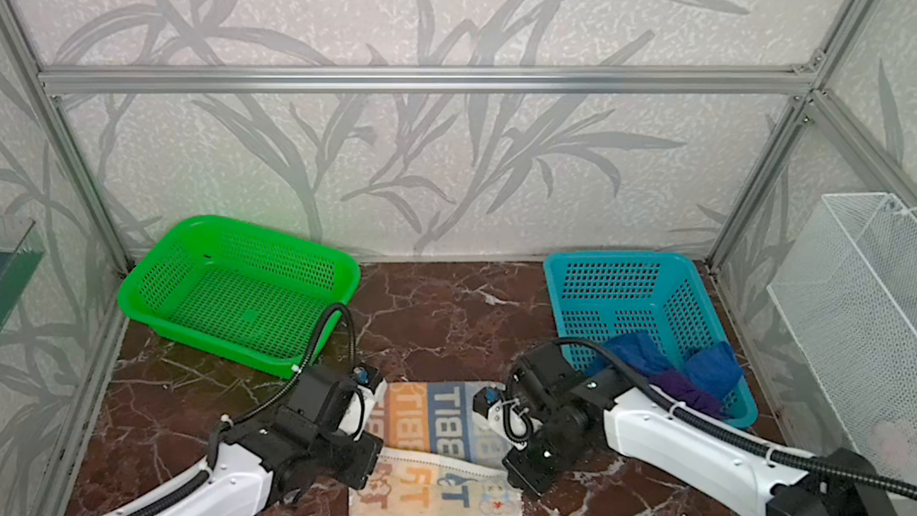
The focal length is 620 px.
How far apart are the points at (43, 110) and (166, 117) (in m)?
0.182
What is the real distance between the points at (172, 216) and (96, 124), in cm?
21.7
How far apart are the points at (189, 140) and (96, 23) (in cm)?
21.8
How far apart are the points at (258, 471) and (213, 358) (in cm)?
53.9
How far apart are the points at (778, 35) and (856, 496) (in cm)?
77.0
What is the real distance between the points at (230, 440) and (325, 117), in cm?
62.9
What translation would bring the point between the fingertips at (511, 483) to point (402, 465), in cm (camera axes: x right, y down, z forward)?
-15.2, -2.0, 2.0
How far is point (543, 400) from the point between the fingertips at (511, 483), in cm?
21.3
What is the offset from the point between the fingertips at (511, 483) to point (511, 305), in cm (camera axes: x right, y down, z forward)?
5.7, -25.5, 30.3
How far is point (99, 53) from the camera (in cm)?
95.2
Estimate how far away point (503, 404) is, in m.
0.805
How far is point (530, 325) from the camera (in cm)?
114.1
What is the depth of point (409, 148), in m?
1.094
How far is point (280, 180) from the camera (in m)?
1.139
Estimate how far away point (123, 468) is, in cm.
95.9
